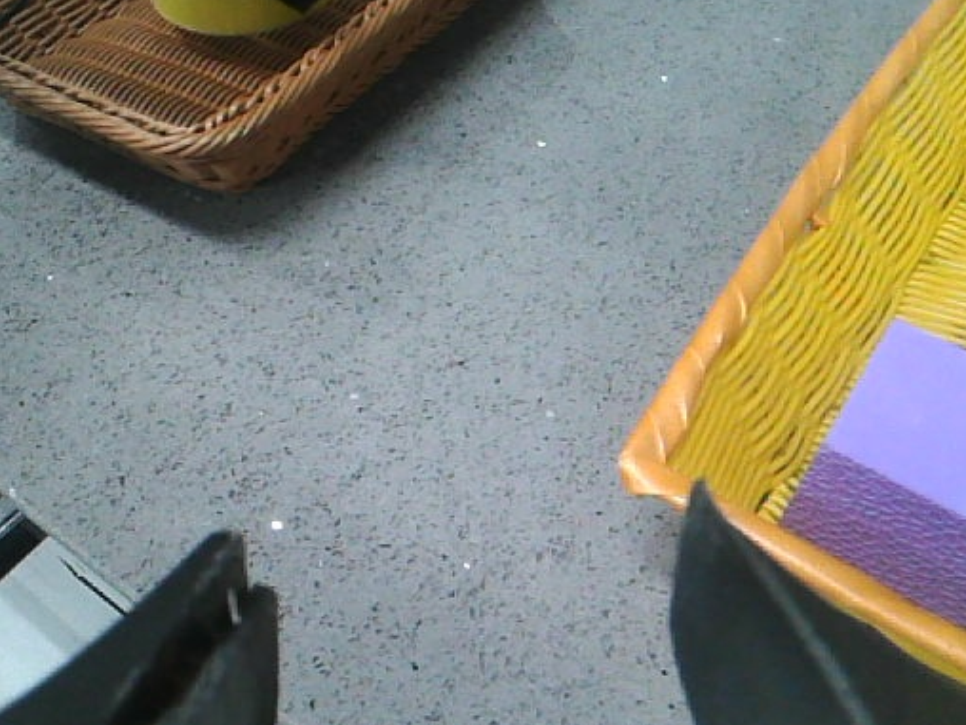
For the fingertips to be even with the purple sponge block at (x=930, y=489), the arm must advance 13.0 centimeters.
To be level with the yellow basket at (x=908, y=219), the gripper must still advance 29.0 centimeters.
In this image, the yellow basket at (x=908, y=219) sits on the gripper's right.
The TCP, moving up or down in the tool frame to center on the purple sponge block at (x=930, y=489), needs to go 5.9 centimeters down.
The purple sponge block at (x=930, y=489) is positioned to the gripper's right.
